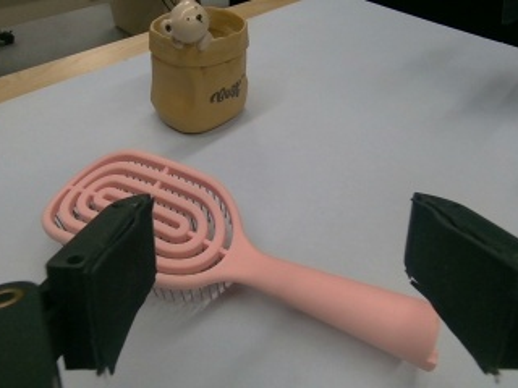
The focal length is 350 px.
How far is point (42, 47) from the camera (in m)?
1.705
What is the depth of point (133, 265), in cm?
8.2
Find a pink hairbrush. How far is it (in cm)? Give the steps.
Position in the image: (208, 254)
Edges: (72, 180), (434, 349)
Size in the image = sqrt((434 - 72)^2 + (349 - 180)^2) = 400 px
Physical size: about 21.2 cm
Distance = focal length * physical size / size in the image = 350 * 21.2 / 400 = 18.6 cm
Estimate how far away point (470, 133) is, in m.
0.314
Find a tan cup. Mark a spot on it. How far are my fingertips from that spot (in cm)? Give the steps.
Where the fingertips would meet: pixel (276, 214), depth: about 11.2 cm
Tan cup: pixel (198, 76), depth: about 26.1 cm
Forward = object depth - fingertip depth = 26.1 - 11.2 = 14.9 cm
Right of the fingertips: about -4.4 cm
Down from the fingertips: about -9.4 cm
Total distance = sqrt(forward^2 + right^2 + down^2) = sqrt(14.9^2 + (-4.4)^2 + (-9.4)^2) = 18.2 cm
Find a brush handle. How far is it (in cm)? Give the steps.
Position in the image: (389, 319)
Edges: (237, 247), (436, 340)
Size in the image = sqrt((436 - 237)^2 + (340 - 247)^2) = 220 px
Physical size: about 10.1 cm
Distance = focal length * physical size / size in the image = 350 * 10.1 / 220 = 16.1 cm
